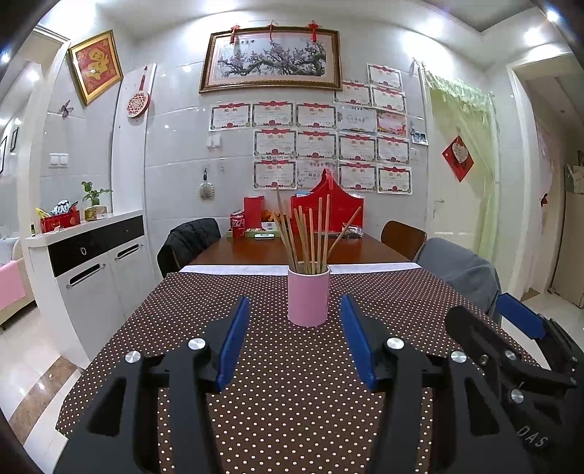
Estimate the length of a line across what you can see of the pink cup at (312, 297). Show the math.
Physical size ≈ 7.5 cm
Edges: (288, 297), (328, 297)
Size in the image = 328 − 288 = 40 px
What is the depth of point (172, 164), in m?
1.298
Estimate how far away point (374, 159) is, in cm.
135.2
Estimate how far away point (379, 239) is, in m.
1.485
